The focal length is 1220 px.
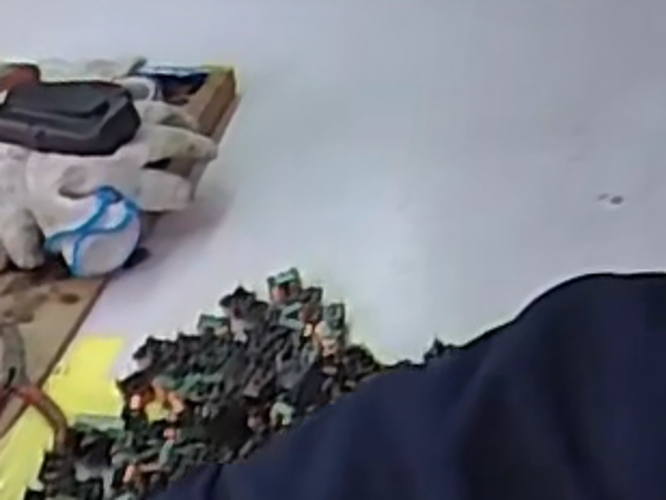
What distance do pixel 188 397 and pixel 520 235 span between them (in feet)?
0.76

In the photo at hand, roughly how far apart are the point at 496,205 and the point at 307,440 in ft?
1.51

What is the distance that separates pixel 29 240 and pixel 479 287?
0.951 ft

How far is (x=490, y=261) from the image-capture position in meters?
0.73

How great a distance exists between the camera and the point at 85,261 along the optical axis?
2.504 ft

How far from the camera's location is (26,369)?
714 millimetres

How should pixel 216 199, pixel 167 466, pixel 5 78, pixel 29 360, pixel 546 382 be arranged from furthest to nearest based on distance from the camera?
1. pixel 5 78
2. pixel 216 199
3. pixel 29 360
4. pixel 167 466
5. pixel 546 382

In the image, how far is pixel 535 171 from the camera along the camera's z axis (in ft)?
2.65

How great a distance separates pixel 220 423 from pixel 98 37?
0.94 m

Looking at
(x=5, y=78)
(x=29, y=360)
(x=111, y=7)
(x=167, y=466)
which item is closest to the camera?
(x=167, y=466)

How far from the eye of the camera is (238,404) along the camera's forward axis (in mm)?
633

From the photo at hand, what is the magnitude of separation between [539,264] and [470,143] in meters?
0.14

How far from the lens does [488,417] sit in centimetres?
30.6

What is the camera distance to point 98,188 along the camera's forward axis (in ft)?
2.47

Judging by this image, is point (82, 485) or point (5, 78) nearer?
point (82, 485)

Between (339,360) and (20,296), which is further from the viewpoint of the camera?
(20,296)

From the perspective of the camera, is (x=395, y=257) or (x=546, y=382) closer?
(x=546, y=382)

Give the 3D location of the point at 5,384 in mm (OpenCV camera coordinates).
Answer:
(-187, 77, 694)

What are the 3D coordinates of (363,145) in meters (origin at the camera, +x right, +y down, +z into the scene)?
(0.021, -0.074, 0.858)

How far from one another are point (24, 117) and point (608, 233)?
0.38m

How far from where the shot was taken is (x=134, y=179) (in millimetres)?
768

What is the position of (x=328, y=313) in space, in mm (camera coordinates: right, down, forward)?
(-3, 36, 706)

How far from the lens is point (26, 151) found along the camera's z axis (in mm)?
789
